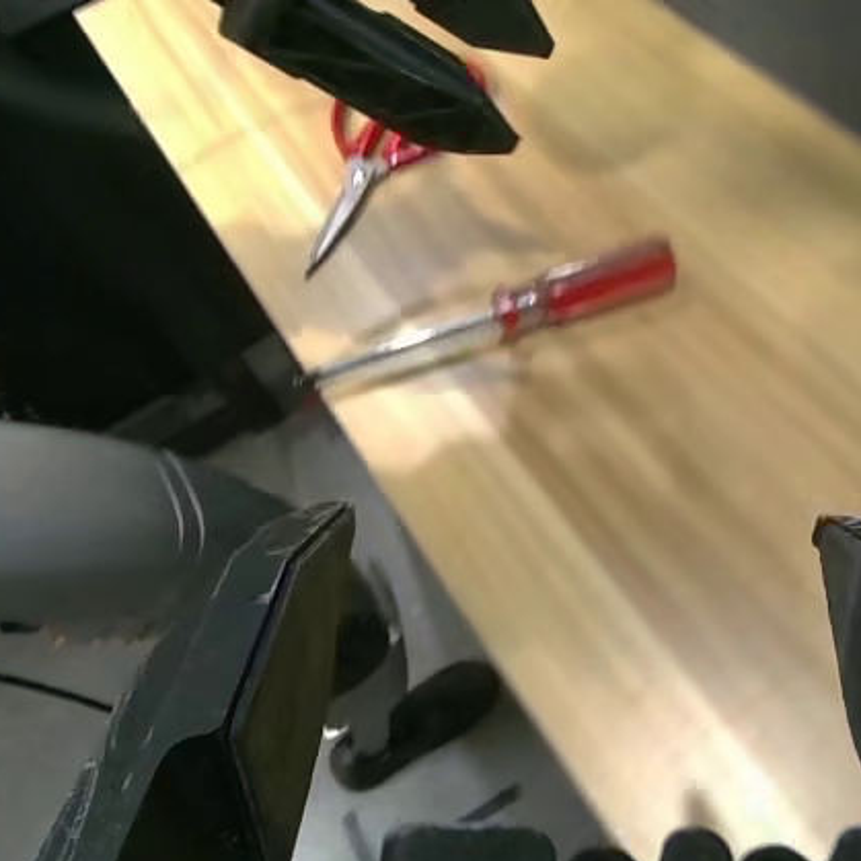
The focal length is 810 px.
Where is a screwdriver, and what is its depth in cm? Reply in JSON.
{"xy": [570, 292], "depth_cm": 37.0}
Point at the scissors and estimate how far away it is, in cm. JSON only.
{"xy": [375, 153], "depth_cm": 44.8}
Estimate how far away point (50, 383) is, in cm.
101.6
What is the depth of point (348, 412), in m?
0.367
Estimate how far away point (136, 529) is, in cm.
38.8
